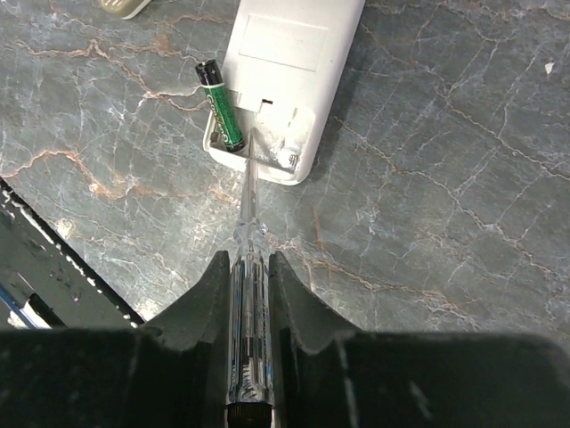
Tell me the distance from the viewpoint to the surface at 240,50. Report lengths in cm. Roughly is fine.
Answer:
around 18 cm
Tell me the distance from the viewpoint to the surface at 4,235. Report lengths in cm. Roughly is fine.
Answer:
around 25 cm
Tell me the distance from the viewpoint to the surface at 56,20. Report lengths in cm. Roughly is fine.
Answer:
around 22 cm
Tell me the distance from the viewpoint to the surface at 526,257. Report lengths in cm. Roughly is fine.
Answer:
around 17 cm
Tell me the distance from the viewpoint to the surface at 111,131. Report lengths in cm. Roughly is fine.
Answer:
around 22 cm
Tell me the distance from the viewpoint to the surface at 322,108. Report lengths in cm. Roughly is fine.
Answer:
around 17 cm
